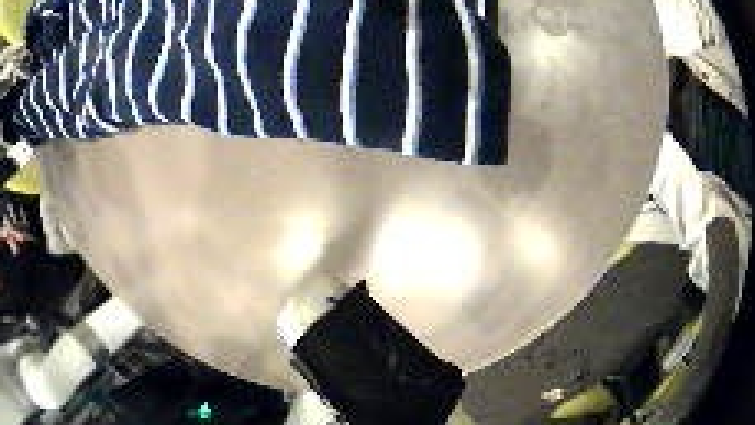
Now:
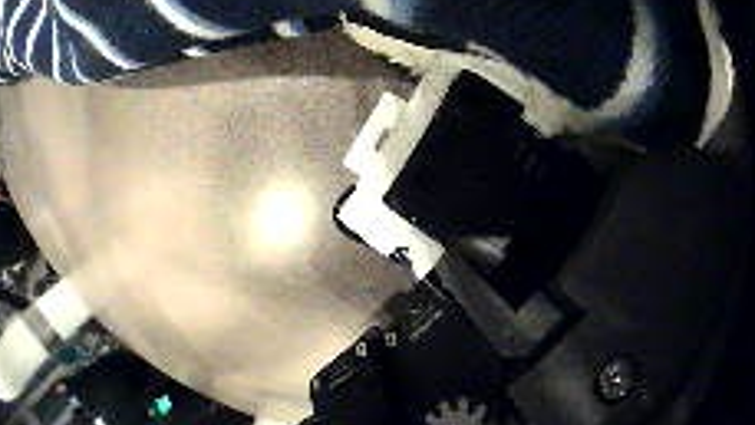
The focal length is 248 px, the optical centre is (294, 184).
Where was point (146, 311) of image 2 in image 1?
[211, 285]
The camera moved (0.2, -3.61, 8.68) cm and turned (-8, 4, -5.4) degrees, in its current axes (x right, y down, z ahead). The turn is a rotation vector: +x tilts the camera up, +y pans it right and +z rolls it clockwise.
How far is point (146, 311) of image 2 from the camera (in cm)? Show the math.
In image 1: (211, 285)
Lens distortion: too large to triangulate
Depth by eye ≈ 16.4 cm
